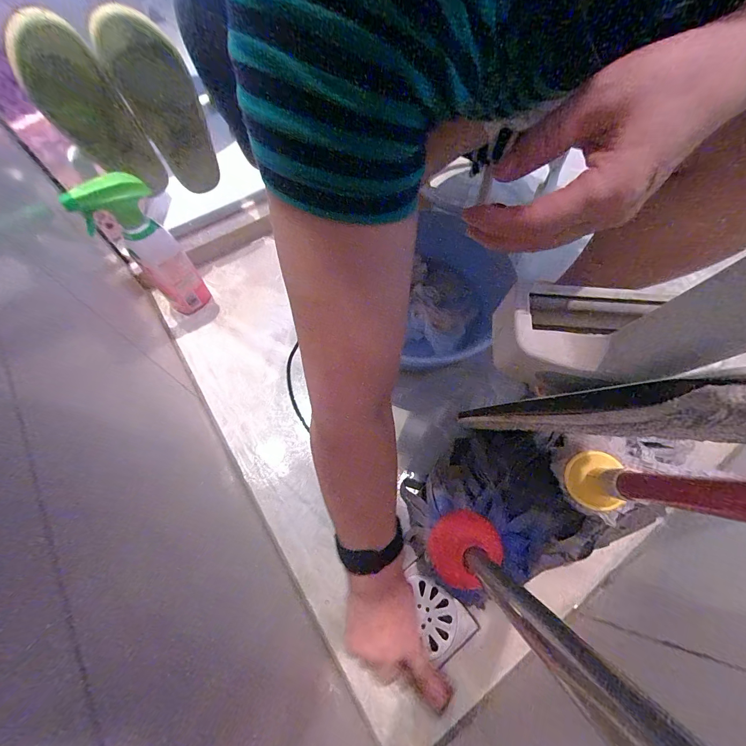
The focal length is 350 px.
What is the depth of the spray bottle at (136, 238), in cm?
52.0
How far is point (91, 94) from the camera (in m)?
0.440
